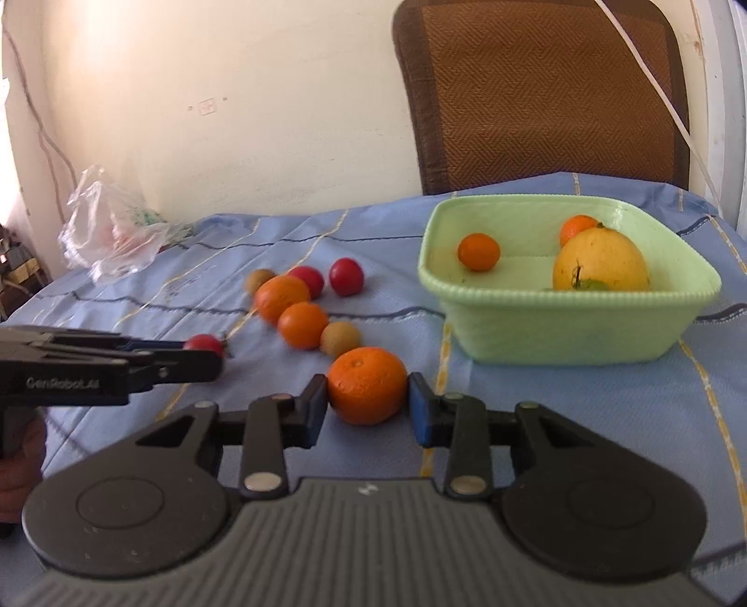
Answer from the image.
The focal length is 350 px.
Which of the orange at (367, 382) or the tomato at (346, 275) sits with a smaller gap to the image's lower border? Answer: the orange
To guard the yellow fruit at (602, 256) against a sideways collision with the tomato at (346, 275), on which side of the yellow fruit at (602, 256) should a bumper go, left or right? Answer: left
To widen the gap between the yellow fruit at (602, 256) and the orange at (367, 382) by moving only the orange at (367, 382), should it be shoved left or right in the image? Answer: left
